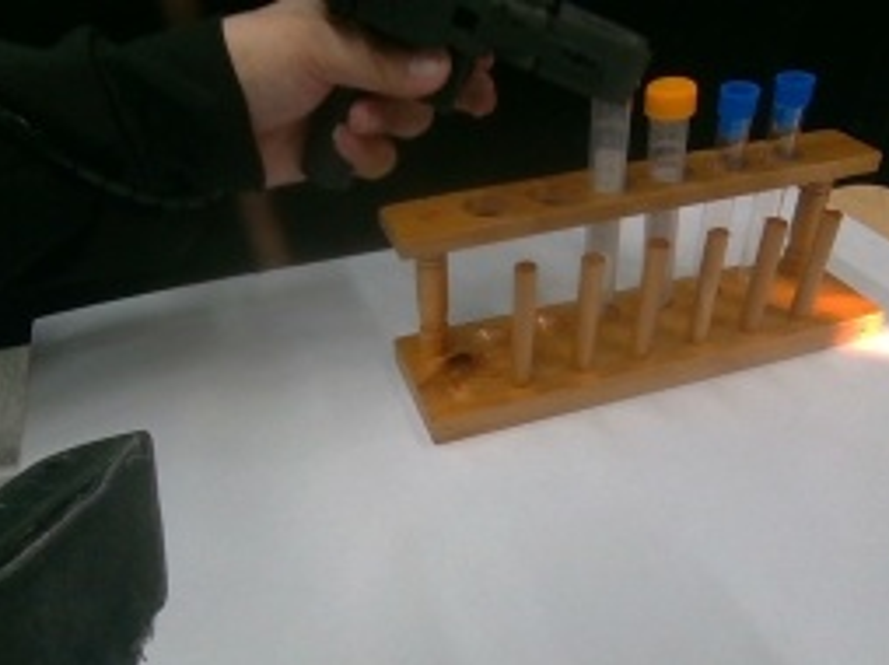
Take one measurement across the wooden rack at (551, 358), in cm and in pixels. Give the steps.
Actual span ≈ 19.5 cm
Edge pixels: (422, 322), (831, 240)
Span in the image = √((831 - 422)² + (322 - 240)²) = 417 px
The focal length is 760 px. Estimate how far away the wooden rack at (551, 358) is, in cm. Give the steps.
Depth = focal length × actual span / span in the image = 760 × 19.5 / 417 = 35.5 cm
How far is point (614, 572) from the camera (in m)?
0.282
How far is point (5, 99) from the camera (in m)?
0.298
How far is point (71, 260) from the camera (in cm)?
35.1
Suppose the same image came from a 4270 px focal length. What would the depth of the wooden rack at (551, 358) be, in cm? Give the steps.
Depth = focal length × actual span / span in the image = 4270 × 19.5 / 417 = 199.7 cm
